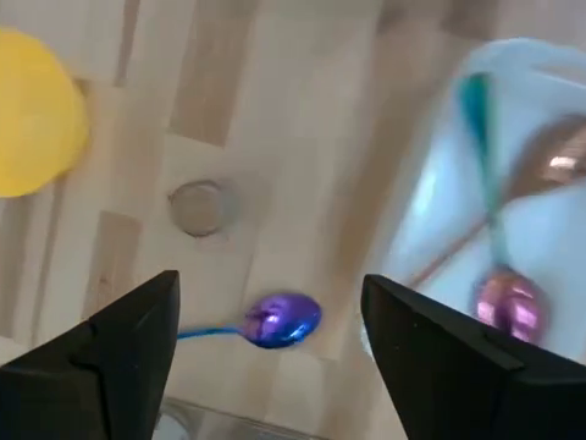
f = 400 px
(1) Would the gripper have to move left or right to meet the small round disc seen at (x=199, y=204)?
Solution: Left
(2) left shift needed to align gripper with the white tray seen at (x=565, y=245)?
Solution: No
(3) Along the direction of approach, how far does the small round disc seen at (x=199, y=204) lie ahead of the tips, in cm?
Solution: 16 cm
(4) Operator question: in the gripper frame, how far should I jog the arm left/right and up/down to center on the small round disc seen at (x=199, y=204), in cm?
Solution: Left 4 cm / down 3 cm
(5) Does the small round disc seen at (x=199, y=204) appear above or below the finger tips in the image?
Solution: Above
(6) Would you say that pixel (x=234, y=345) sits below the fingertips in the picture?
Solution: Yes
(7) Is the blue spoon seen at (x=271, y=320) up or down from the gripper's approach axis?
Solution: Down
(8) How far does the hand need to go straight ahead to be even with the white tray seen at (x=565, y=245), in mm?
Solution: 168 mm
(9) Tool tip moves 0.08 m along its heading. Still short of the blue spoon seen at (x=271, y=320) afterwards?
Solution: Yes
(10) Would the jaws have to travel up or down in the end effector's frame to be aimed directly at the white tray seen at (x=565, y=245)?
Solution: Down
